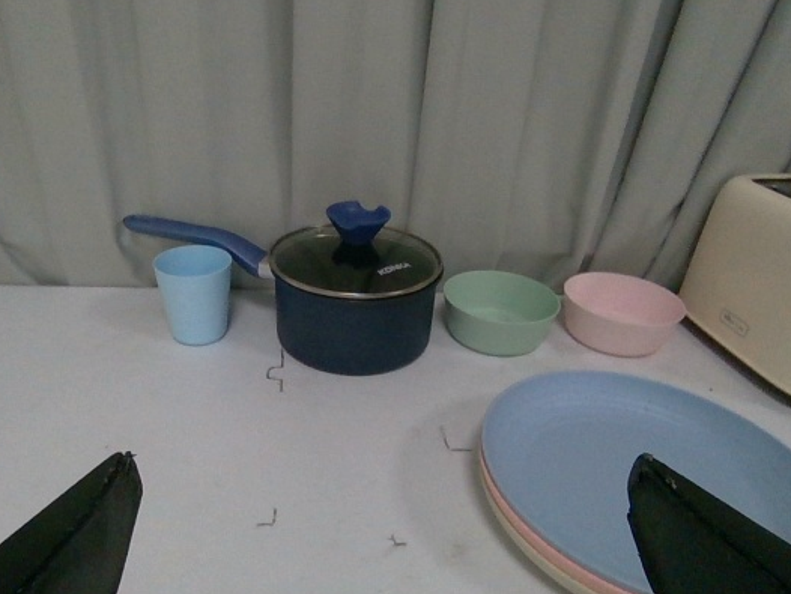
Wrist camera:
Query: Based on the image, is the green bowl seen at (486, 322) more than 0.06 meters across? Return a boolean.
Result: true
Query: In the picture, would the green bowl seen at (486, 322) be moved right or left to get to the pink bowl seen at (633, 301)?
Result: right
Query: Relative to the green bowl seen at (486, 322), which way is the light blue cup in the photo: right or left?
Result: left
